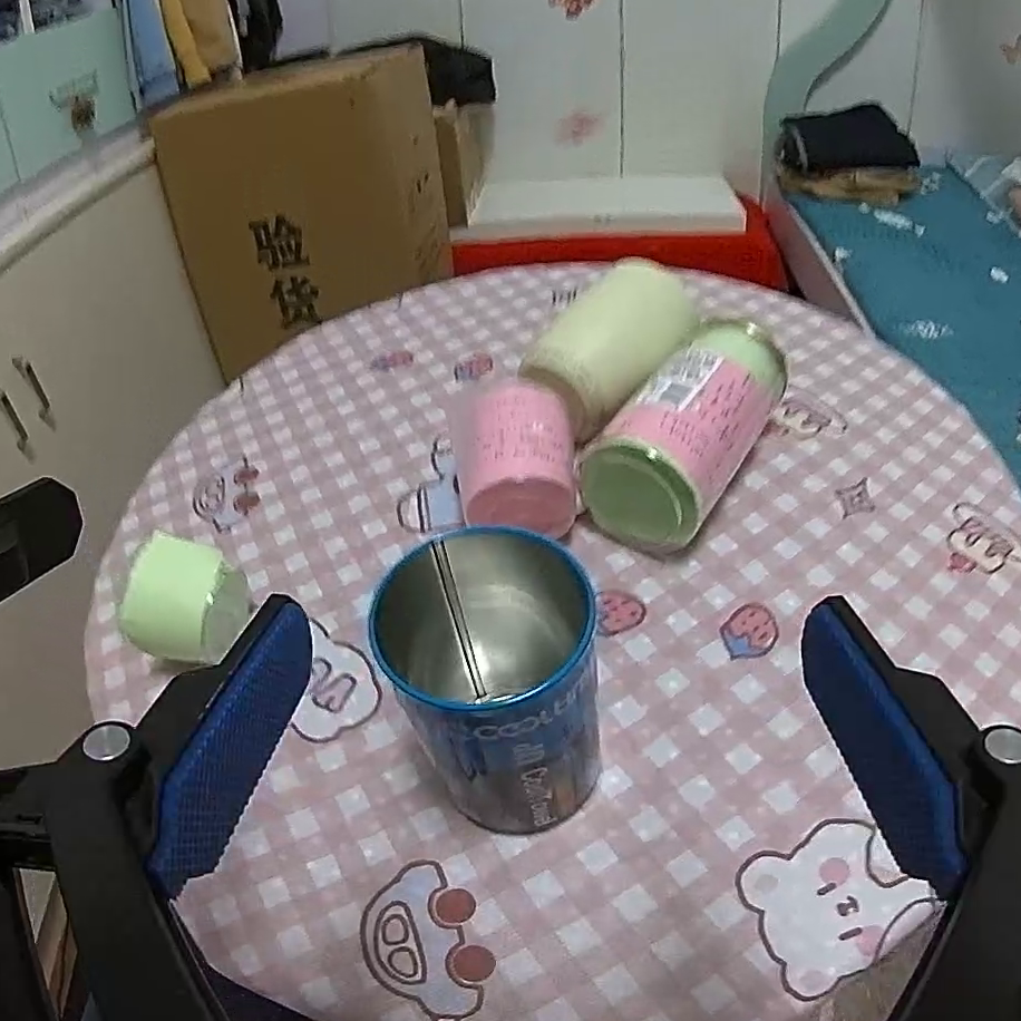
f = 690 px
Q1. Moving your eyes upward from the bottom of the picture, which do you hit first: the cream cup @ column 609, row 336 or the blue metal cup @ column 494, row 677?
A1. the blue metal cup

Q2. If someone wrongly assumed the blue metal cup @ column 494, row 677 and the pink cup @ column 518, row 456 were equally far from the camera, would they overestimate or underestimate how big the pink cup @ column 518, row 456 is compared with the blue metal cup @ column 494, row 677?
A2. underestimate

